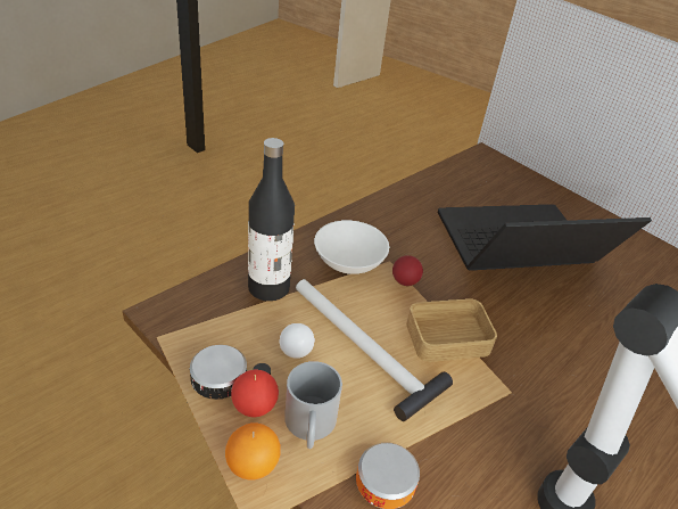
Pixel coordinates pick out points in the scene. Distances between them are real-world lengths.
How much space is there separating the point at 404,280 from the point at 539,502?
0.45 meters

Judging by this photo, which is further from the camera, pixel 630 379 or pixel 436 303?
pixel 436 303

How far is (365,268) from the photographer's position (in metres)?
1.11

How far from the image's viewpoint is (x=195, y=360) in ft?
3.03

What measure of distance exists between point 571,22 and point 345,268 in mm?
783

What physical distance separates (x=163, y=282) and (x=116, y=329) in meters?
0.27

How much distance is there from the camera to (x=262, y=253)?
1015 mm

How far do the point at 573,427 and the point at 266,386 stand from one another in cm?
49.1

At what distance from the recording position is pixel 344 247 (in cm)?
121.5

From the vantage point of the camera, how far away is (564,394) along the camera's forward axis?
986mm

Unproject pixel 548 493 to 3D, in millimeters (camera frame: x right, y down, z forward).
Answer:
(288, 328, 806)

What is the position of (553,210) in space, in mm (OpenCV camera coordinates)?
(508, -105, 1393)

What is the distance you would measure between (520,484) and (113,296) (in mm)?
1767

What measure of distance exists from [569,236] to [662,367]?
0.55 meters

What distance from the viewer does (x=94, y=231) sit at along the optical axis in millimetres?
2503

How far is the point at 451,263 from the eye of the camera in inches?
48.09

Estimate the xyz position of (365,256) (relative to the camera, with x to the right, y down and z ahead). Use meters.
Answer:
(0.054, 0.005, 1.200)

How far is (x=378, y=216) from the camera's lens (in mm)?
1321

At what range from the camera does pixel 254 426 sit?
811 mm
